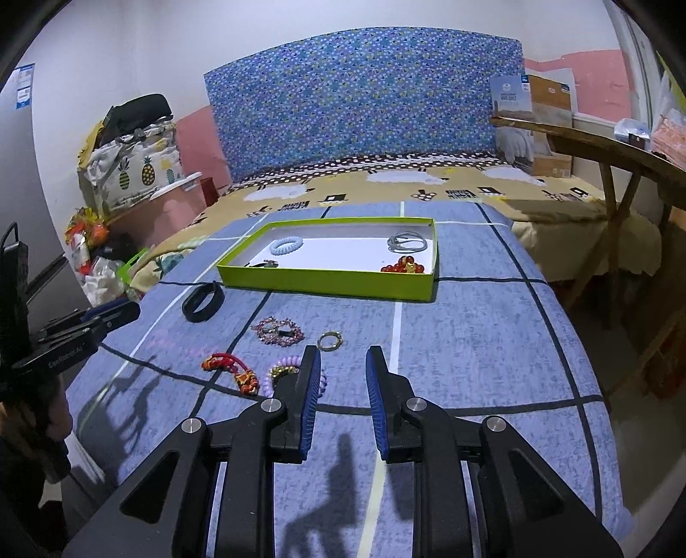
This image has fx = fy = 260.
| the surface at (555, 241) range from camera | 20.7 in. |
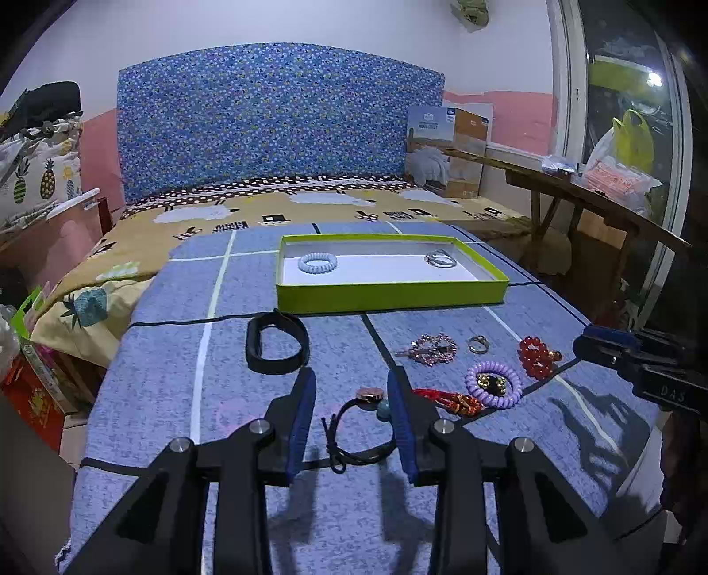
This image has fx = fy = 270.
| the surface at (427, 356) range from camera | 8.9 in. |
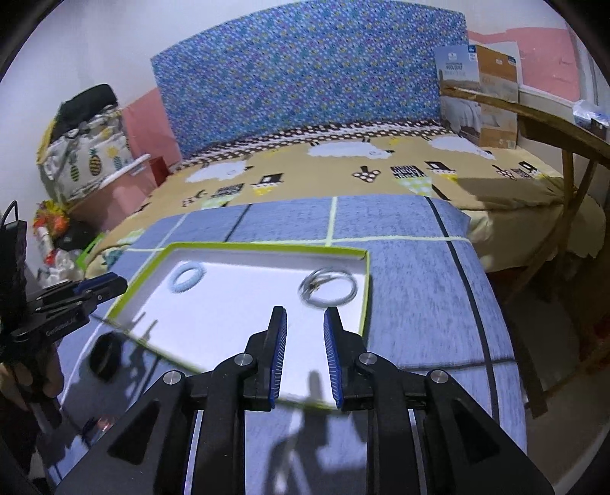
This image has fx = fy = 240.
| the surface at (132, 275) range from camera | 12.7 in. |
